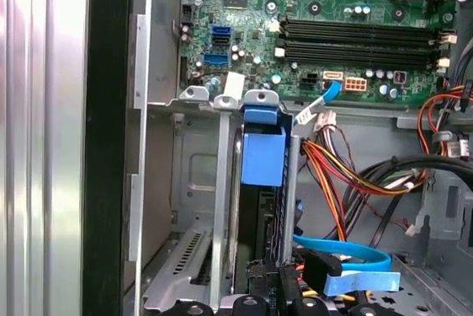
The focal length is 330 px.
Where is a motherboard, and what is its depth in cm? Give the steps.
Location: (298, 18)
Edges: (182, 16), (452, 28)
Apparent size = sqrt((452 - 182)**2 + (28 - 16)**2) = 270 px
Real size ~ 24.5 cm
Distance = focal length * real size / apparent size = 330 * 24.5 / 270 = 29.9 cm
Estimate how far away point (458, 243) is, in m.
0.28
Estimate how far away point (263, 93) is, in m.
0.17
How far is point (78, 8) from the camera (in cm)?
32.6
